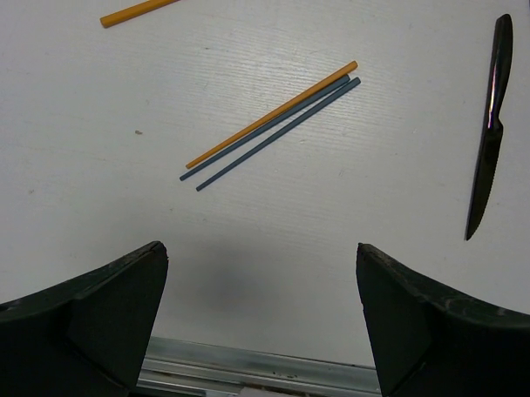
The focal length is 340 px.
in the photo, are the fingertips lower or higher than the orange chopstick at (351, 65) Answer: lower
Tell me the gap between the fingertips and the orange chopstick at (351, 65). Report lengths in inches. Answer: 9.6 inches
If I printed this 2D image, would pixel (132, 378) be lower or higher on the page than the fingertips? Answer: lower
